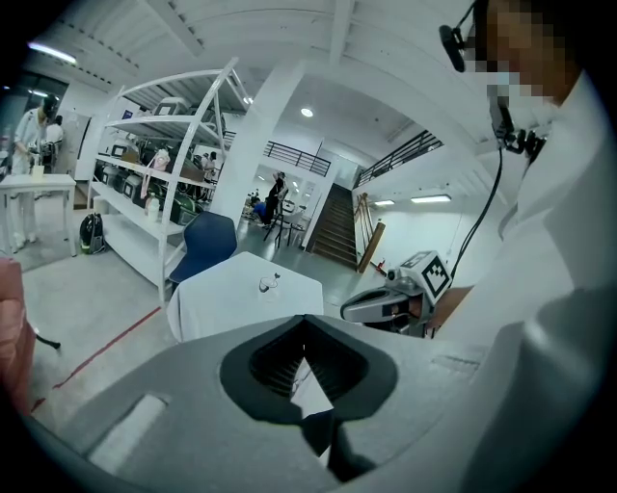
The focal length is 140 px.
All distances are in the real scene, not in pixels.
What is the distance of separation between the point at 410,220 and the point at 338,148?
496.4cm

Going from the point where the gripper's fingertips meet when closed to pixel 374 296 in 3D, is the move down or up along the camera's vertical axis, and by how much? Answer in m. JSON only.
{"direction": "down", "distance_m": 0.038}

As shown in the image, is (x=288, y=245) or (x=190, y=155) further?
(x=288, y=245)

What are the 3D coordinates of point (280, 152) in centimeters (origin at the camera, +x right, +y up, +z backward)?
(-130.3, 447.9, -626.6)

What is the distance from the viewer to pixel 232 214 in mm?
1319

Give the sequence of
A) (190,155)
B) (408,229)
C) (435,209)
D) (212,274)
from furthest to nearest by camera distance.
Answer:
(408,229)
(435,209)
(190,155)
(212,274)

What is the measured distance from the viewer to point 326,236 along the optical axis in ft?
12.967

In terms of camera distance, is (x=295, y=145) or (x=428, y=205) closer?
(x=428, y=205)

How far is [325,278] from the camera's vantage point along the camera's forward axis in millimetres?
2496

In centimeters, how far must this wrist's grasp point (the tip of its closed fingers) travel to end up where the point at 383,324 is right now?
18.3

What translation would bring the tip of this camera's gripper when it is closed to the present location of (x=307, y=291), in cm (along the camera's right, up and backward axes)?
(-0.8, -23.9, -78.4)

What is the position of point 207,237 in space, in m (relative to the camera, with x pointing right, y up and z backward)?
(-0.831, 0.066, -1.080)

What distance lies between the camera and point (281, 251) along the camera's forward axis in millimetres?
2952

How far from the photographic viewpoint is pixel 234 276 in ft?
2.367

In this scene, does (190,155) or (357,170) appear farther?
(357,170)

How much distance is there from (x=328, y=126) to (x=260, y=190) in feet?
14.836

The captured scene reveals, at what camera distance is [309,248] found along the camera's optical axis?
11.235ft

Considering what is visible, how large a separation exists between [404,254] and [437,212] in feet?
4.862

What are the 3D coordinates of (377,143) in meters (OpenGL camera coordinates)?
(3.525, 5.097, -6.018)

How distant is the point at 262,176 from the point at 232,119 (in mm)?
3618

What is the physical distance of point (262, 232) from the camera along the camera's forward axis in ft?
12.164

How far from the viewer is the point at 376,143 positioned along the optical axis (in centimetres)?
601.7

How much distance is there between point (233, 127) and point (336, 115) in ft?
16.395

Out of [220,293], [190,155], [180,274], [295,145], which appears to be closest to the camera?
[220,293]

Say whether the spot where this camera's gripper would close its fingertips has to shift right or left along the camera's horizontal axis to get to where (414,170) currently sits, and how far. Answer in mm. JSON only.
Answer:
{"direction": "right", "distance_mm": 2426}

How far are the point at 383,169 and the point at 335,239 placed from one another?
3.109 meters

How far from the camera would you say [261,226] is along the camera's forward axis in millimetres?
4160
